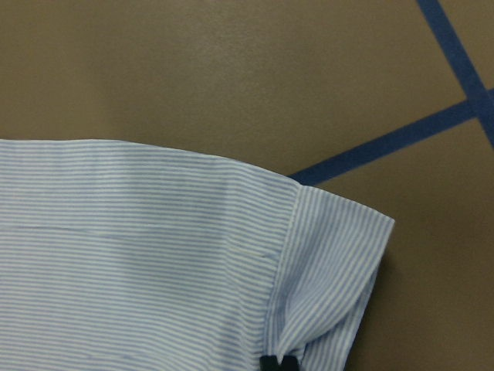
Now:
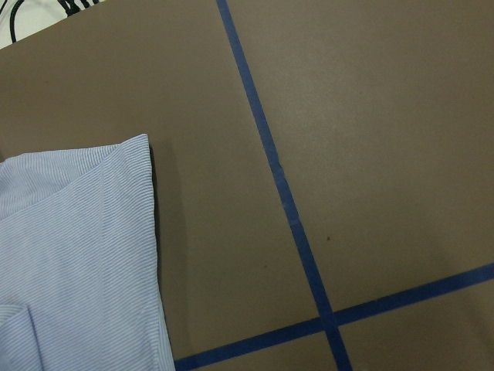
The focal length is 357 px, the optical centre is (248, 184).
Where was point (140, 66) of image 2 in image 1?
out of view
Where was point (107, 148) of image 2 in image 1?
out of view
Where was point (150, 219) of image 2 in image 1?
out of view
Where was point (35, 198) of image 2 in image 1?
out of view
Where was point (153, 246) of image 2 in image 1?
out of view
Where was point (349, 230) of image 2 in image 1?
out of view
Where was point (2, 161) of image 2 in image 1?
out of view
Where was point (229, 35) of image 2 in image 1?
out of view
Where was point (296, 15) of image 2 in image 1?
out of view
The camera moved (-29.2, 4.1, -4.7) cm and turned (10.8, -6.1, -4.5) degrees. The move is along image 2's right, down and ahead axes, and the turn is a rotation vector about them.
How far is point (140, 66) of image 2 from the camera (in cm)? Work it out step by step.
In image 1: out of view, so can't triangulate
Estimated depth ≈ 37.6 cm
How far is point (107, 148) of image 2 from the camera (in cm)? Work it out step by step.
In image 1: out of view, so can't triangulate
Estimated depth ≈ 35.4 cm
